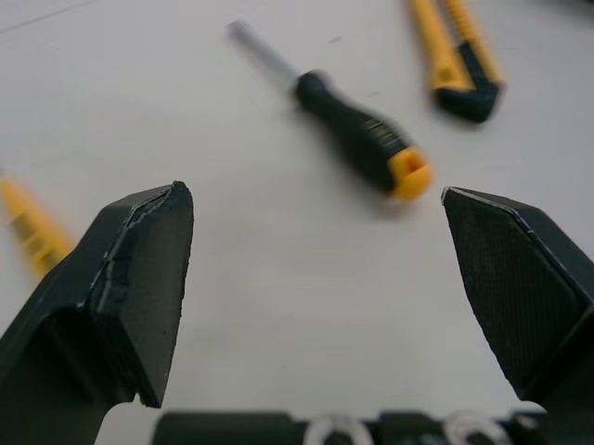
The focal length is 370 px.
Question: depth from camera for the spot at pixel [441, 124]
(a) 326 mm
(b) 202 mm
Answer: b

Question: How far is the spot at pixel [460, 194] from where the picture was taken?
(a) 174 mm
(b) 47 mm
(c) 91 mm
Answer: c

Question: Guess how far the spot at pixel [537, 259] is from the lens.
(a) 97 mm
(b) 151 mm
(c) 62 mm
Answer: c

